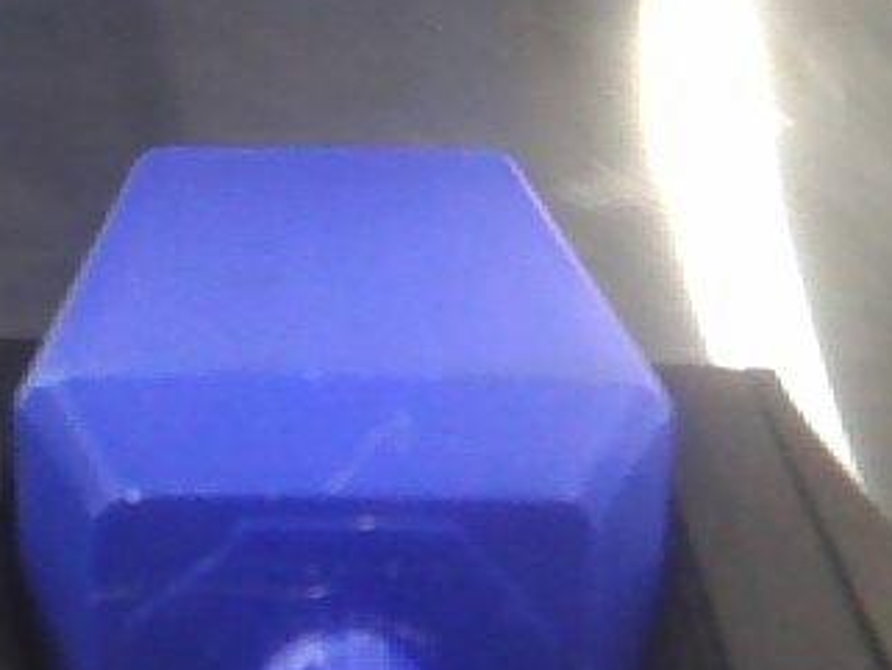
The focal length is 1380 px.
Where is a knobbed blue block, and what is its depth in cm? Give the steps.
Pixel: (345, 426)
Opposite edges: (20, 512), (665, 512)
Apparent size = 665 - 20 = 645 px
True size ≈ 4.1 cm
Distance from the camera = focal length · true size / apparent size = 1380 · 4.1 / 645 = 8.8 cm
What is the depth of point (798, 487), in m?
0.090
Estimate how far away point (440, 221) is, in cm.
12.1
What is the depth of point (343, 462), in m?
0.082
